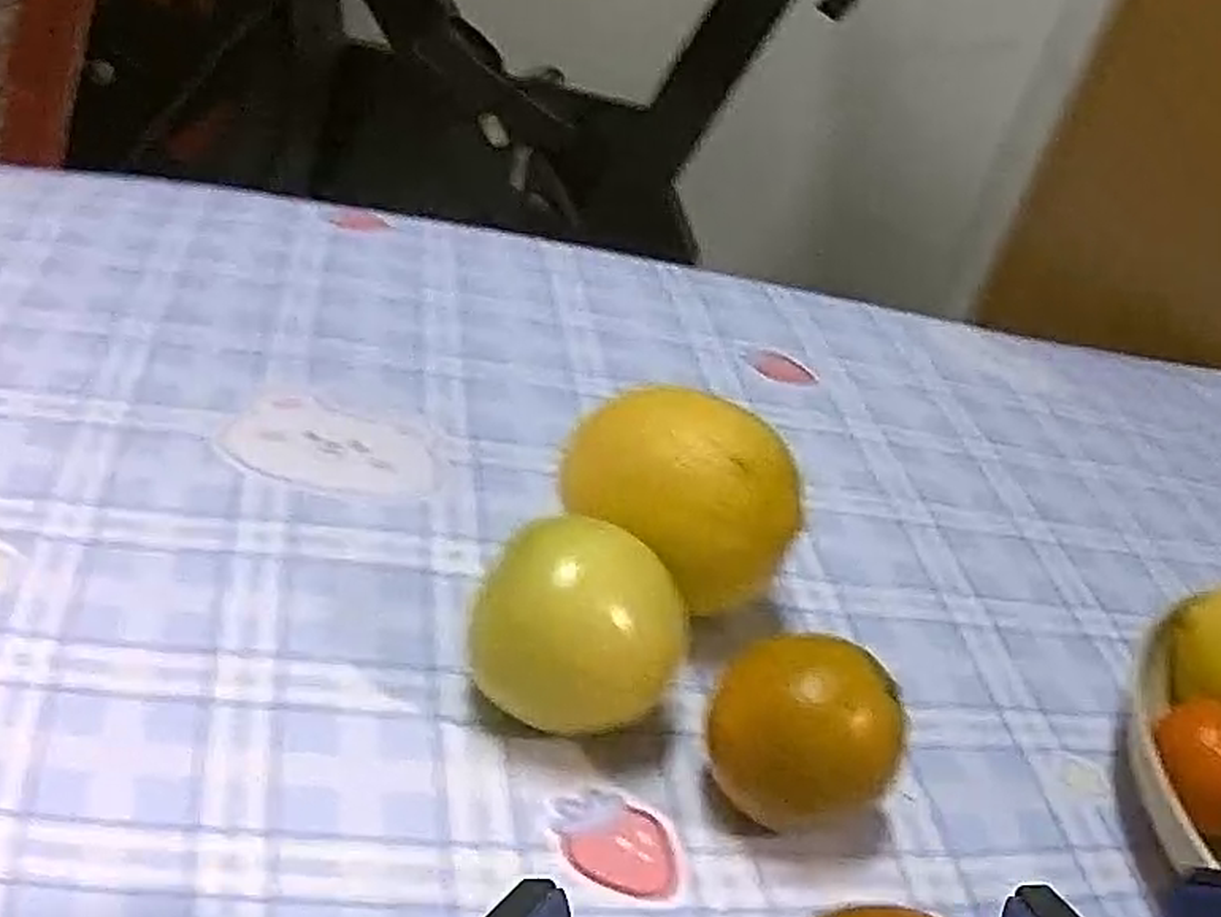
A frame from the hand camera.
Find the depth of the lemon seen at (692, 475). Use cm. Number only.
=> 27.3
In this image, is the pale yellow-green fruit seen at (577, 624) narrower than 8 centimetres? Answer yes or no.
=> yes
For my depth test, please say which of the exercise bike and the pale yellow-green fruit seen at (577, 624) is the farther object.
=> exercise bike
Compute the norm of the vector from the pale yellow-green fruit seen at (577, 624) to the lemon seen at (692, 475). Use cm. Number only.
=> 5.5
